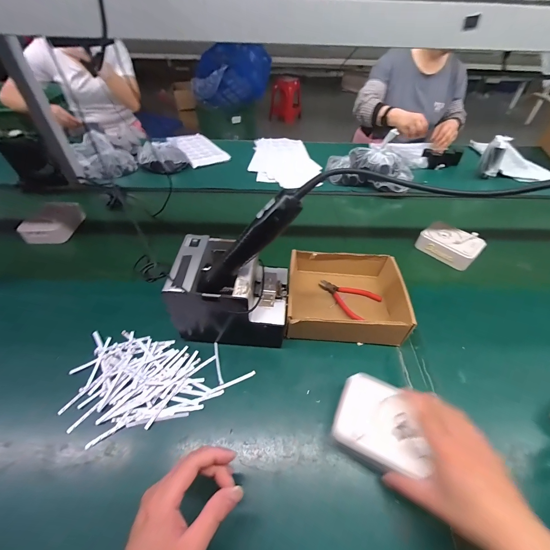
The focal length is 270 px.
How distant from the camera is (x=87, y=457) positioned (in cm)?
37.1

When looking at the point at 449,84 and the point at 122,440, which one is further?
the point at 449,84

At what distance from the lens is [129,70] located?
1163 mm

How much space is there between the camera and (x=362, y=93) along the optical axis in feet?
3.515

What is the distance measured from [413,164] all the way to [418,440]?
956 millimetres

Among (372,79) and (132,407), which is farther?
(372,79)

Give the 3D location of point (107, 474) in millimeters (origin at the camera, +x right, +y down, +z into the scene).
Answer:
(-232, 276, 369)

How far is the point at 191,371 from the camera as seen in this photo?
449 millimetres

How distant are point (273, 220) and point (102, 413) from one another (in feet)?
1.266

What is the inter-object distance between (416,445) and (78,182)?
1060 millimetres

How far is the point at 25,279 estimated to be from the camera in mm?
641

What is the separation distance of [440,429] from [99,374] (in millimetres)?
504

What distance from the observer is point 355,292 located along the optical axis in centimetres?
56.8

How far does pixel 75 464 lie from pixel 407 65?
152.8cm

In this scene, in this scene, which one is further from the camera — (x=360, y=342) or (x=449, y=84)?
(x=449, y=84)

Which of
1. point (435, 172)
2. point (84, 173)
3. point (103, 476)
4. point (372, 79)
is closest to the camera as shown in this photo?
point (103, 476)

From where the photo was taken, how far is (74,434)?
387mm

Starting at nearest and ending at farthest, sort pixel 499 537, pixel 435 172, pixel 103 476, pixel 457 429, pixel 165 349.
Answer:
pixel 499 537 < pixel 457 429 < pixel 103 476 < pixel 165 349 < pixel 435 172

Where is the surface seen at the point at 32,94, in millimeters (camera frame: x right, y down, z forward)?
(-592, -441, 652)

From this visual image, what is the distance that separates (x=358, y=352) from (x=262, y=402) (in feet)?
0.631

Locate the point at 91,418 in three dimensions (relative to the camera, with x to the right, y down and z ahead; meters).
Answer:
(-0.275, 0.214, 0.398)

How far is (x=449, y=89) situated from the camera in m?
1.126

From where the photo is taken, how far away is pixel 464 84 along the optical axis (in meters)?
1.118
